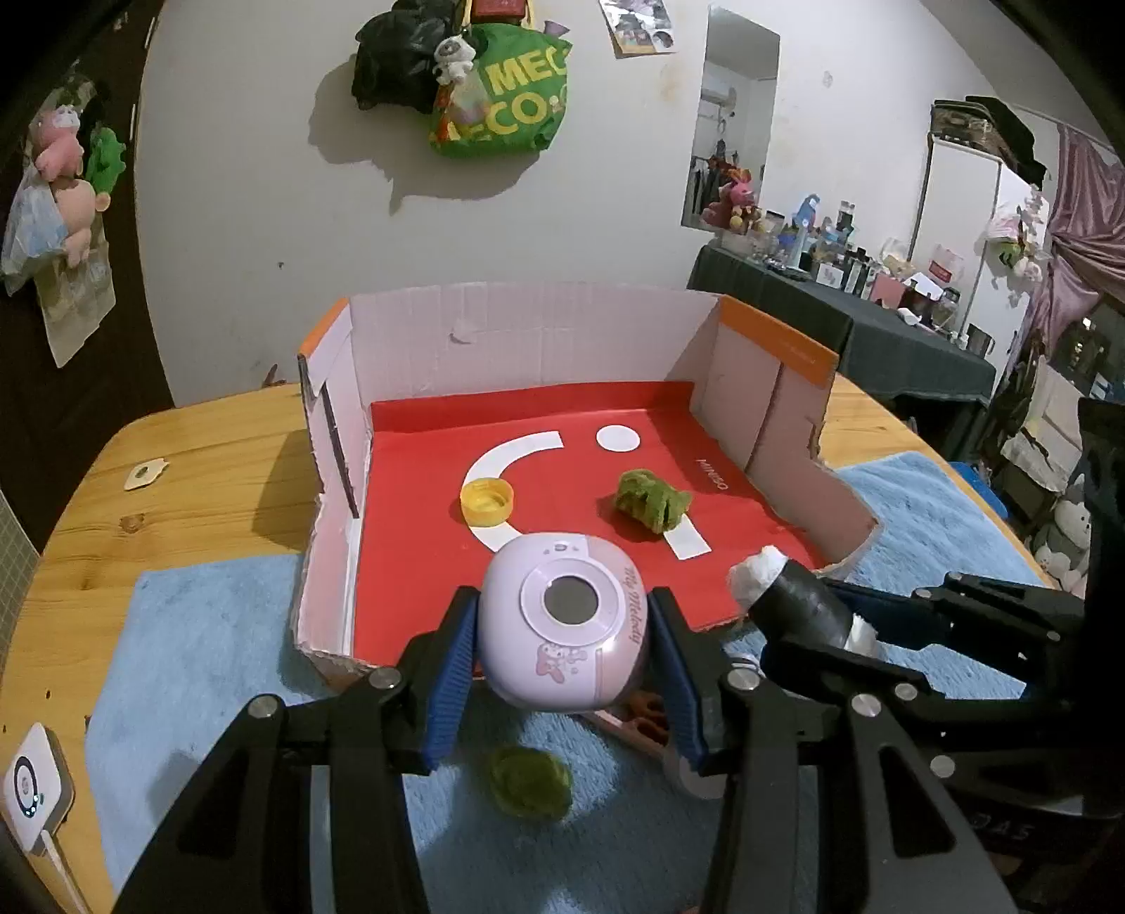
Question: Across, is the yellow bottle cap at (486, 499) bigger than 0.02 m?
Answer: yes

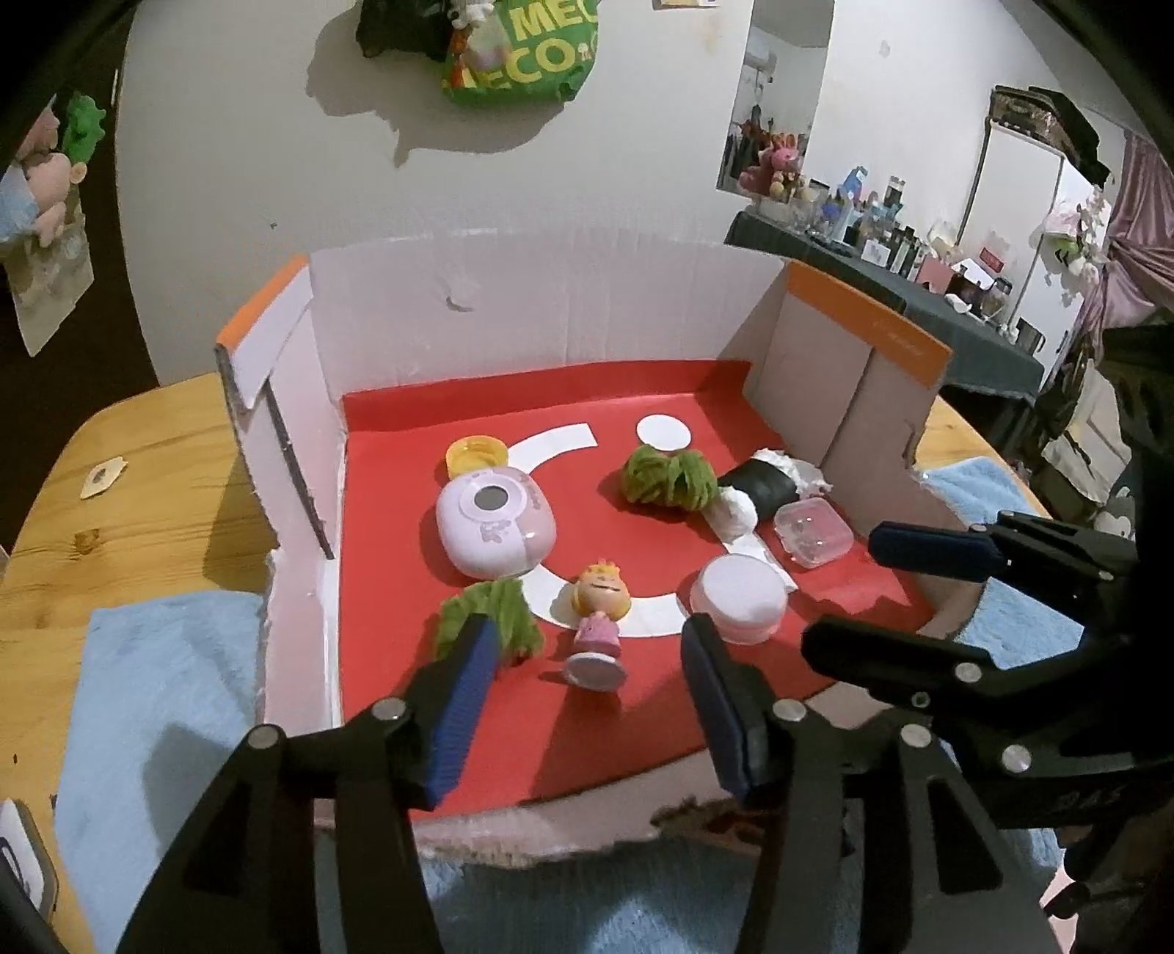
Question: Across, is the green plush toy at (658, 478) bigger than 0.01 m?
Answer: yes

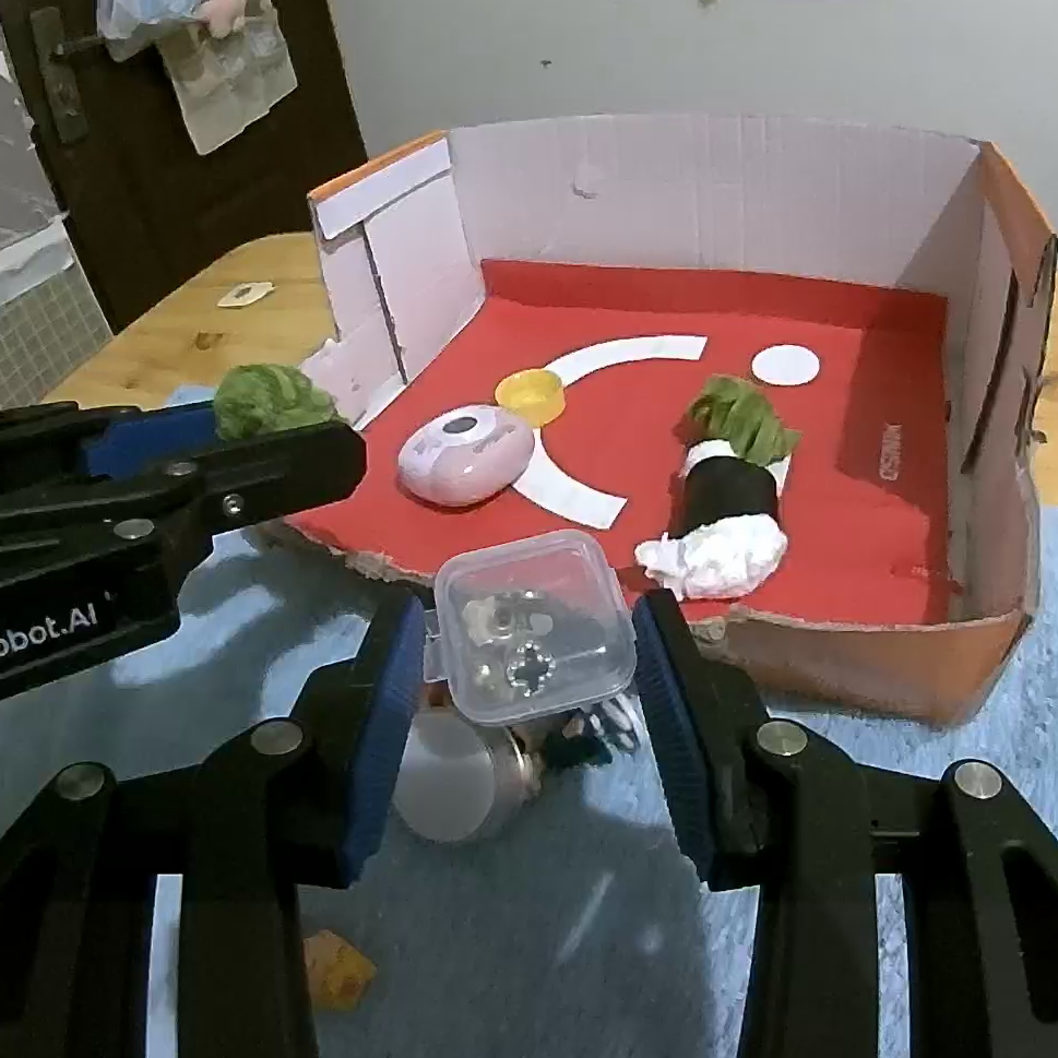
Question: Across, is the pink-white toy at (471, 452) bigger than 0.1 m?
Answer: no

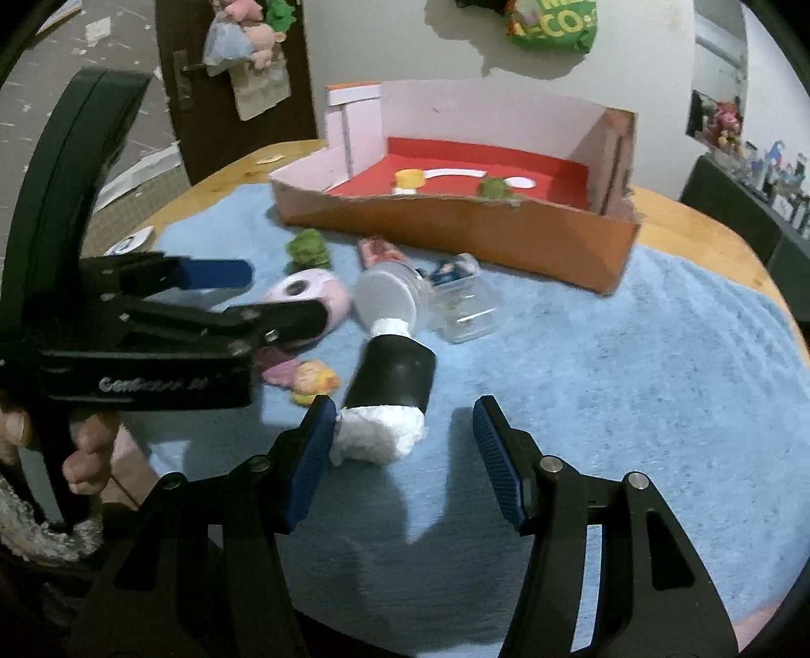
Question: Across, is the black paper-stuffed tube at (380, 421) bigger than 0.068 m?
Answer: no

